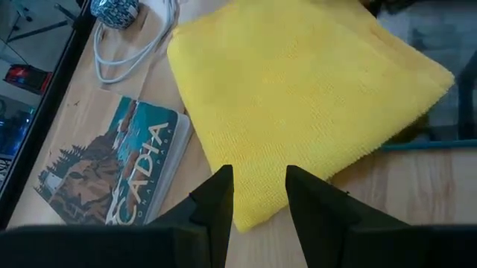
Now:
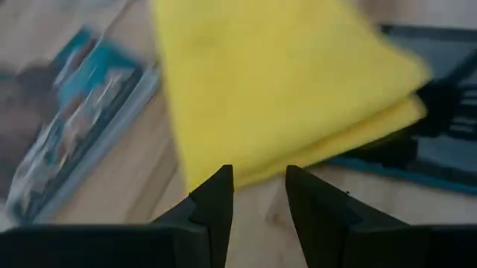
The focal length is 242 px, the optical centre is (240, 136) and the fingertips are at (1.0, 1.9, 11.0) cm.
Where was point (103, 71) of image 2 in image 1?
[146, 128]
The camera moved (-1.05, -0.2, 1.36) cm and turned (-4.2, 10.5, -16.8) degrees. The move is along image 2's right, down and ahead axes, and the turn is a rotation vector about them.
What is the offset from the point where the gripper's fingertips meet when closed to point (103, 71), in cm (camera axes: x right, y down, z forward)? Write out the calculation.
Same point in image 1: (146, 128)
Lens distortion: small
Without the rotation = (146, 128) rotated by (4.2, -10.5, 16.8) degrees = (100, 72)
Disparity in x = 100 - 103 = -3 px, too small to triangulate
Estimated depth: about 20.3 cm
Right of the camera = (x - centre x) * depth / focal length = (103 - 240) * 20.3 / 242 = -11.5 cm
Down from the camera = (y - centre y) * depth / focal length = (71 - 136) * 20.3 / 242 = -5.5 cm
From the fingertips = (right, down, depth) - fingertips = (-11.5, -5.5, 20.3) - (1.0, 1.9, 11.0) = (-12.5, -7.4, 9.3) cm
If I closed now, would that point be between the fingertips? no
